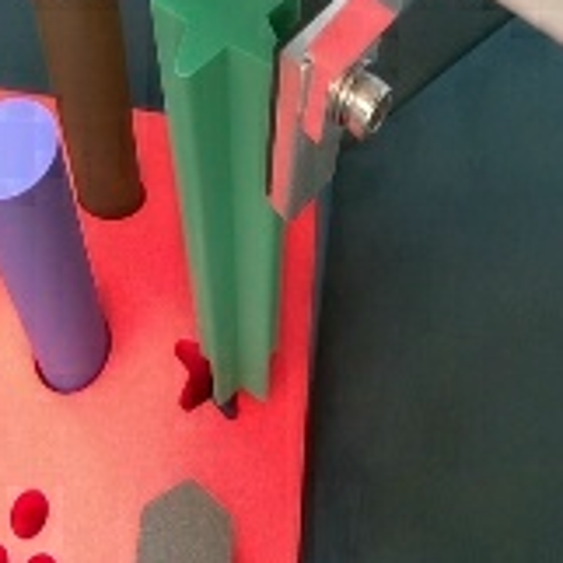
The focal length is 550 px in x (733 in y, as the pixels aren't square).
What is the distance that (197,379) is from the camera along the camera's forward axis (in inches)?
10.05

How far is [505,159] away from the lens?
267 mm

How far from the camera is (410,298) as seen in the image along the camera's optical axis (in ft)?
0.903

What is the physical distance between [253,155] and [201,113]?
1.9 centimetres

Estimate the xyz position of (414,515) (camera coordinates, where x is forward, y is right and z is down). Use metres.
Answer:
(0.228, 0.052, 0.070)

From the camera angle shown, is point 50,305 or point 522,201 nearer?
point 50,305

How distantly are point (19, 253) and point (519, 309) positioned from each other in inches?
7.56

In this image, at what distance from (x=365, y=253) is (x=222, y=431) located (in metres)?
0.122

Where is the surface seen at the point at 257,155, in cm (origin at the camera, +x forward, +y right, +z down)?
(15.0, -0.7, -2.6)

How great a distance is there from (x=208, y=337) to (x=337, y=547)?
96 millimetres

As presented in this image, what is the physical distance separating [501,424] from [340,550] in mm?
79

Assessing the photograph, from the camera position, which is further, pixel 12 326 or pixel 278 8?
pixel 12 326

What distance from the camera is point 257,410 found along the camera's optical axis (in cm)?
24.1

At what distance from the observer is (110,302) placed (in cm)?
25.4

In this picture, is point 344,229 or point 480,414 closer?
point 480,414

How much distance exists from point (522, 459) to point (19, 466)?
0.638 feet

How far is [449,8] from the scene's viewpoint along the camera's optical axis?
302mm

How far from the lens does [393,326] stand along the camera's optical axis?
10.84 inches

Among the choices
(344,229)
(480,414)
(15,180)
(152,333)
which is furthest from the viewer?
(344,229)

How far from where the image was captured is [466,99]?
0.992 ft

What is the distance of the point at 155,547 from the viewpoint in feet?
0.542

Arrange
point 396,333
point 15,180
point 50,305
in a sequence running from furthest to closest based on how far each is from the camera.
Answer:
point 396,333 → point 50,305 → point 15,180

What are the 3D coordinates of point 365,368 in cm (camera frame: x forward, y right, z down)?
(27.7, 4.1, 3.2)
